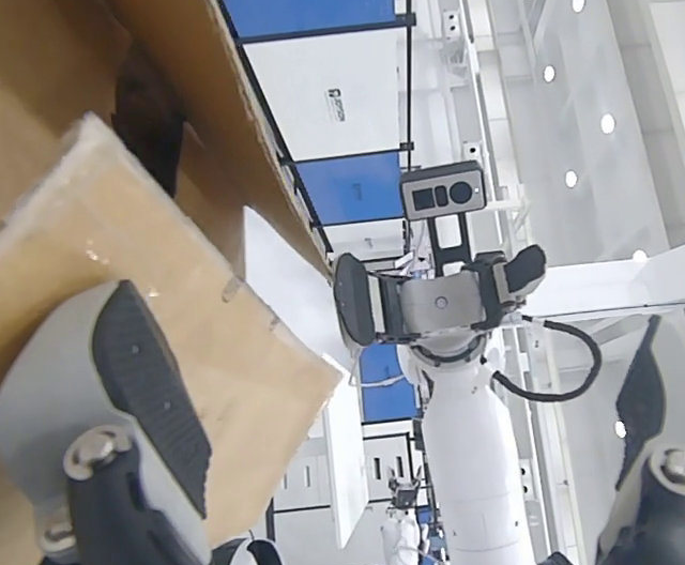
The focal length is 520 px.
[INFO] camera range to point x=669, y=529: 66 millimeters
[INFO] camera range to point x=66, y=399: 88 millimeters
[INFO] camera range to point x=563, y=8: 5615 millimeters
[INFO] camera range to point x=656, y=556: 63 millimeters
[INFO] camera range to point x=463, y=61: 6191 millimeters
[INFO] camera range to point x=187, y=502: 91 millimeters
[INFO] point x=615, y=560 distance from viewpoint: 66 millimeters
